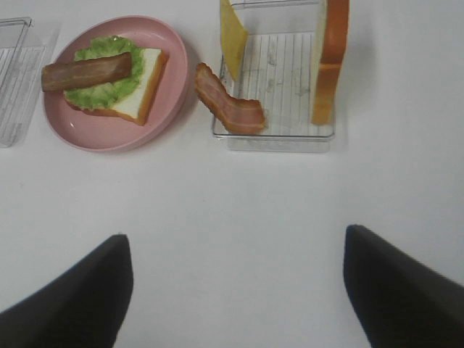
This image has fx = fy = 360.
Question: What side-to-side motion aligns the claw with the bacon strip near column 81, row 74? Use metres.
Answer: 0.194 metres left

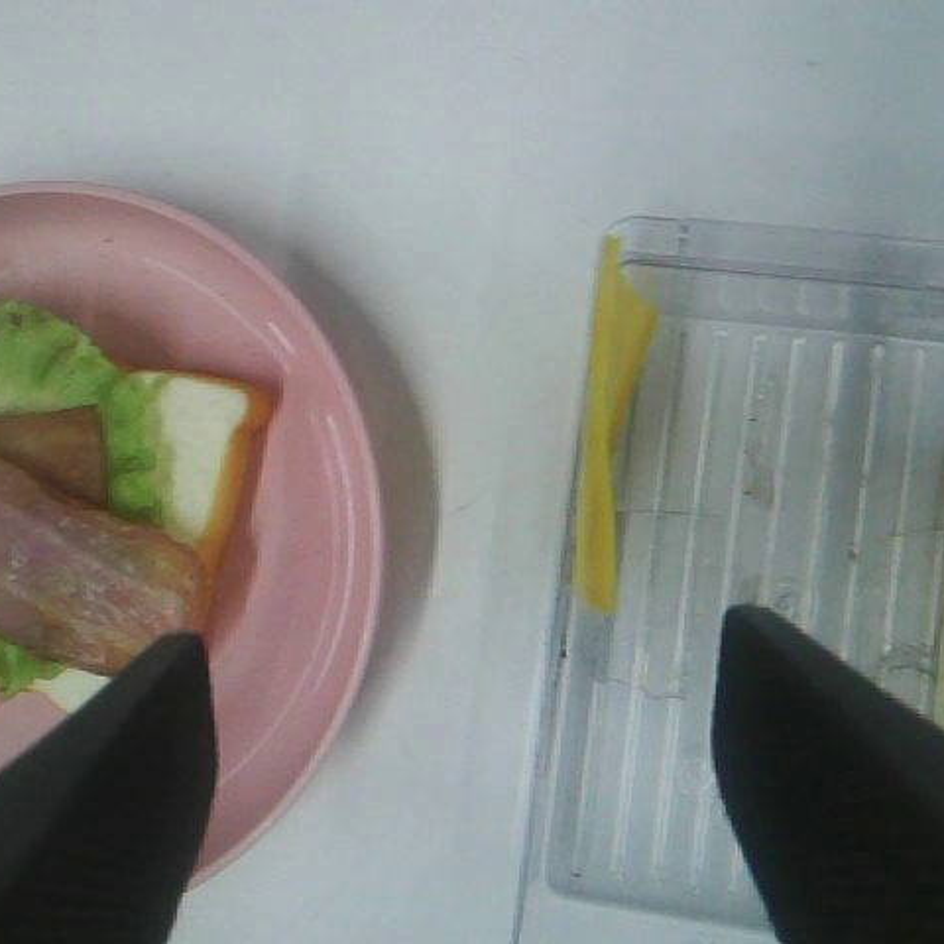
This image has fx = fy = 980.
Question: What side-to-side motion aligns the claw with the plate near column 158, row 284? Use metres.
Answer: 0.084 metres left

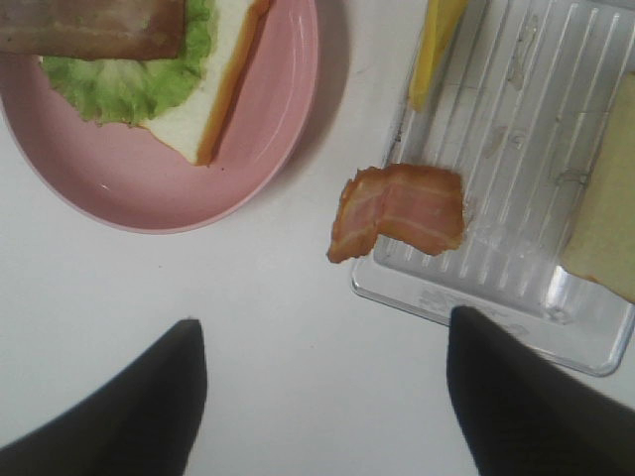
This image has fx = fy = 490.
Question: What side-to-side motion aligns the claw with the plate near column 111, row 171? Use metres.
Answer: 0.130 metres left

